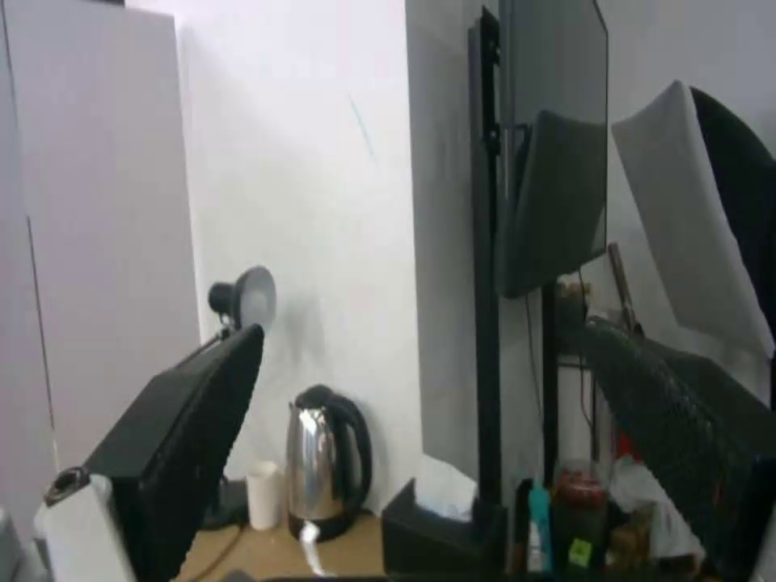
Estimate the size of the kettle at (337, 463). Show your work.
Physical span ≈ 18.4 cm
Edges: (287, 463), (371, 463)
Span in the image = 371 - 287 = 84 px
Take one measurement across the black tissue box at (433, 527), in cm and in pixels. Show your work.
Physical span ≈ 22.7 cm
Edges: (381, 527), (505, 527)
Span in the image = 505 - 381 = 124 px
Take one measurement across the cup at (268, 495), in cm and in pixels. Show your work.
Physical span ≈ 7.2 cm
Edges: (247, 495), (280, 495)
Span in the image = 280 - 247 = 33 px
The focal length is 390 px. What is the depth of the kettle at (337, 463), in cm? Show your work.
Distance from the camera = focal length · physical span / span in the image = 390 · 18.4 / 84 = 85.4 cm
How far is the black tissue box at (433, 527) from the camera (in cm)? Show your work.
Distance from the camera = focal length · physical span / span in the image = 390 · 22.7 / 124 = 71.4 cm
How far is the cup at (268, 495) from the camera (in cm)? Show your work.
Distance from the camera = focal length · physical span / span in the image = 390 · 7.2 / 33 = 85.1 cm
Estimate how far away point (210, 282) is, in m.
1.24
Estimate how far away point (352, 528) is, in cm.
87.6
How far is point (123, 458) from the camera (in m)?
0.07
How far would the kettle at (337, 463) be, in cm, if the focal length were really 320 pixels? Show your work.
Distance from the camera = focal length · physical span / span in the image = 320 · 18.4 / 84 = 70.1 cm
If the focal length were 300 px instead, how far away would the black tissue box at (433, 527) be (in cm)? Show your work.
Distance from the camera = focal length · physical span / span in the image = 300 · 22.7 / 124 = 54.9 cm
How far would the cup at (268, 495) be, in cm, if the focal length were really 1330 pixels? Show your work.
Distance from the camera = focal length · physical span / span in the image = 1330 · 7.2 / 33 = 290.2 cm
